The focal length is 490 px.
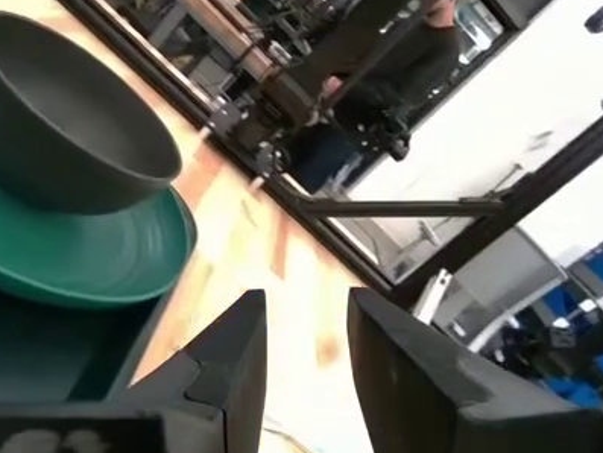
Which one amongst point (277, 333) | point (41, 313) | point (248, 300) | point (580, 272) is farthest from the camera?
point (580, 272)

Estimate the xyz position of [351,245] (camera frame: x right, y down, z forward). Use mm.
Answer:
(87, 34, 885)

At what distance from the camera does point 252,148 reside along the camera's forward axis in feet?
2.487

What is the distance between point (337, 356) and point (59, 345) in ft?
1.117

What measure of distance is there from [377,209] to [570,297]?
383.1cm

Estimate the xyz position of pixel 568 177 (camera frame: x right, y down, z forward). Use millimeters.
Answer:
(386, -72, 737)

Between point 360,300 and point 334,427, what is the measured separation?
1.250ft

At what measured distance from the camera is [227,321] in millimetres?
86

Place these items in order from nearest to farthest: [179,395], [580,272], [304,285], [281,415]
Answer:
[179,395] → [281,415] → [304,285] → [580,272]

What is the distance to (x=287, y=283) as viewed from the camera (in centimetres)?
58.4

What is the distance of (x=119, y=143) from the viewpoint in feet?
1.235

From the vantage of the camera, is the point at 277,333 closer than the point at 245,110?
Yes

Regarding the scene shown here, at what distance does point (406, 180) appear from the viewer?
14.793ft

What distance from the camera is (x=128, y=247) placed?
0.369 metres

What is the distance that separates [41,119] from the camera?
0.248 meters

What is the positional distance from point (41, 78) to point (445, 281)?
2.103 ft

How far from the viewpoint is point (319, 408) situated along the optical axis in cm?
44.6

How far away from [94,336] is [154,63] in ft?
1.929

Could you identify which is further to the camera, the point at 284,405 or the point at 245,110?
the point at 245,110

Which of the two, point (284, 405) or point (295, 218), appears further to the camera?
point (295, 218)

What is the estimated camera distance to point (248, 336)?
0.079 meters

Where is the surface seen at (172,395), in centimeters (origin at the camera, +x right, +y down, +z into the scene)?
(-1.6, 2.1, 6.0)

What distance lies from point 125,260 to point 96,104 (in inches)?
5.01
